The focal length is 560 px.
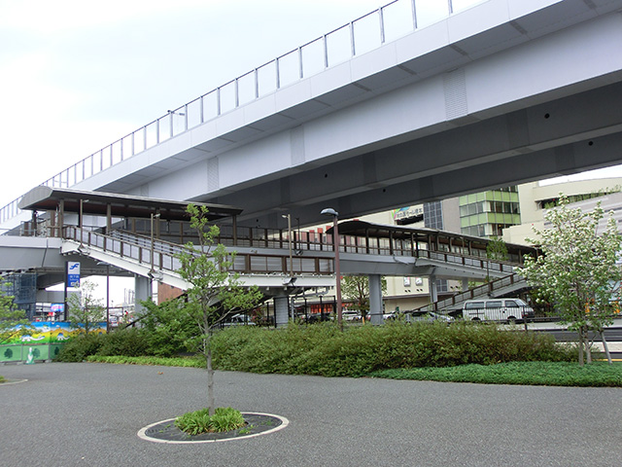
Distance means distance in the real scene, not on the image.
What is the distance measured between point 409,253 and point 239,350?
3370 cm

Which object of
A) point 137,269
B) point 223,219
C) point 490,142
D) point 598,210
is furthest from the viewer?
point 223,219

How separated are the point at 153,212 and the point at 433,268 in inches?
1093

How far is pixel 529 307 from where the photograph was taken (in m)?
33.0

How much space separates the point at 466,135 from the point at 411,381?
1138 centimetres

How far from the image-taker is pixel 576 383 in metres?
11.8

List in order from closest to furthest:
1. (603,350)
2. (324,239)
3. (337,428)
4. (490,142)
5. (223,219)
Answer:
(337,428)
(603,350)
(490,142)
(223,219)
(324,239)

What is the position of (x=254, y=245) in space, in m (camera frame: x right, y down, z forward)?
(-4.30, 0.92, 42.00)

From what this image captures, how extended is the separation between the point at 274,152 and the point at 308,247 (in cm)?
1998

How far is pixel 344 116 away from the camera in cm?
2198

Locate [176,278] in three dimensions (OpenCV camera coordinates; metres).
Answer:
(-6.22, 2.09, 25.66)

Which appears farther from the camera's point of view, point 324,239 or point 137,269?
point 324,239

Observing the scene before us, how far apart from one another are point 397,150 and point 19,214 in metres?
39.9

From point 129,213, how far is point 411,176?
19825 millimetres

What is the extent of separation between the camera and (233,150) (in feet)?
88.2

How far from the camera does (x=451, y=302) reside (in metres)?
46.9

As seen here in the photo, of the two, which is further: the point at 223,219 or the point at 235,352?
the point at 223,219

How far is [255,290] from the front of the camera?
35.0ft

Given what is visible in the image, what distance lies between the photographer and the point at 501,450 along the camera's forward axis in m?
6.87

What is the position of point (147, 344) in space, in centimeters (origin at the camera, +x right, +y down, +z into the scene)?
(-720, 489, 2439)

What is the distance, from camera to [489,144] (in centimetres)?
2080

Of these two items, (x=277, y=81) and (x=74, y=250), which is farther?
(x=74, y=250)

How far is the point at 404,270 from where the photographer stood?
49.0 meters
